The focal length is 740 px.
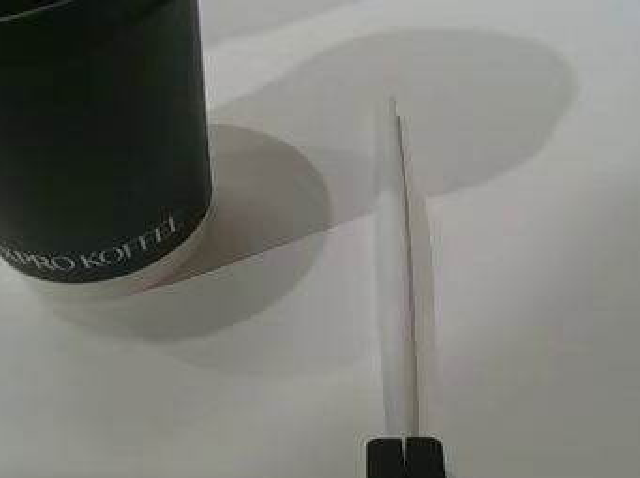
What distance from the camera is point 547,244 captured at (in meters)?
0.220

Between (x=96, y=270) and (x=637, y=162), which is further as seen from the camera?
(x=637, y=162)

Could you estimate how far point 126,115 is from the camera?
171 millimetres

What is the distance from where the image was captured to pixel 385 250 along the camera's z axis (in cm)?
22.1

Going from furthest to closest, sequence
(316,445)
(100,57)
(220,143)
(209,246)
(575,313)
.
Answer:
1. (220,143)
2. (209,246)
3. (575,313)
4. (316,445)
5. (100,57)

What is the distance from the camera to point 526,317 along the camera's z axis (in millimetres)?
202

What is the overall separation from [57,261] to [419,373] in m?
0.101

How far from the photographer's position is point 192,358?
0.661 ft

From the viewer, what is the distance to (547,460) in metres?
0.172

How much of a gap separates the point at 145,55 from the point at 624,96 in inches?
7.13

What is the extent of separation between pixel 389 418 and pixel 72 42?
0.364 ft

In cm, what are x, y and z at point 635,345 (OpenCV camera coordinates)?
(8.5, 2.9, 19.3)

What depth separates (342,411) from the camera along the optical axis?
18.6cm

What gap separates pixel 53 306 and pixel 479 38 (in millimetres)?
191

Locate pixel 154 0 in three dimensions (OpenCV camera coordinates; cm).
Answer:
(-3.3, -4.8, 15.5)

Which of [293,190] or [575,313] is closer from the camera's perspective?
[575,313]

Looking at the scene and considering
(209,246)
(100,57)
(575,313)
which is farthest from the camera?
(209,246)

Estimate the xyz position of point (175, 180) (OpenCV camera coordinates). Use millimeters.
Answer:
(-38, -15, 197)

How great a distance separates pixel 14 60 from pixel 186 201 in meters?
0.071

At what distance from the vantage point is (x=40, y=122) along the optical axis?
6.29 inches

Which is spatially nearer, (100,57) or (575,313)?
(100,57)

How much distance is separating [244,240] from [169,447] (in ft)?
0.235

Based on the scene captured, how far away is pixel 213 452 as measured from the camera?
0.593 ft
